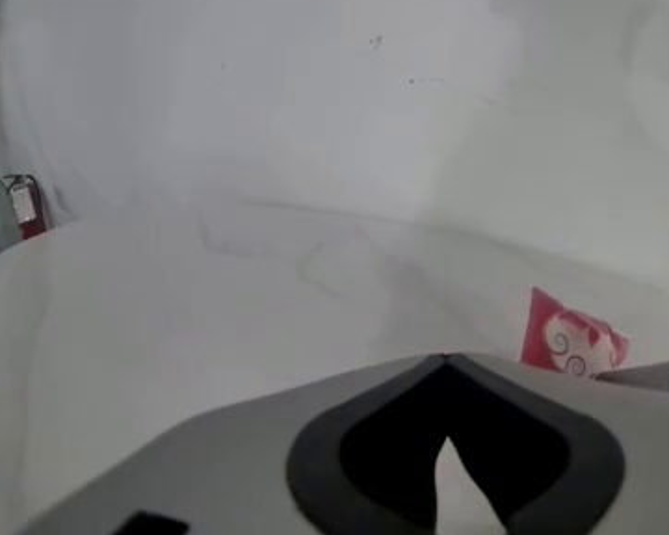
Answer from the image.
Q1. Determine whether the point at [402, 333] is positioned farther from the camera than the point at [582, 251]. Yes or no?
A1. no

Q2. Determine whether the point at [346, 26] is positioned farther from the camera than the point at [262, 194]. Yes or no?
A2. no

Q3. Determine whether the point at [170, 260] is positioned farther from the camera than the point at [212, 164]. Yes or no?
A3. no

